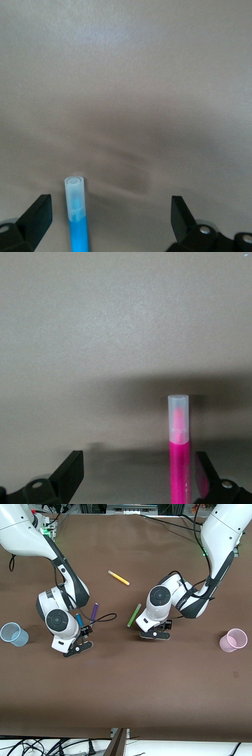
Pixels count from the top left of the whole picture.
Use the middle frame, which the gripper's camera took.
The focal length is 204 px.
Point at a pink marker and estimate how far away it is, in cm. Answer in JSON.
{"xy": [179, 454], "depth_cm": 15.2}
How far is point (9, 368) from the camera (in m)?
0.161
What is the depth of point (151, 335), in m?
0.152
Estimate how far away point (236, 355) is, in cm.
15.0
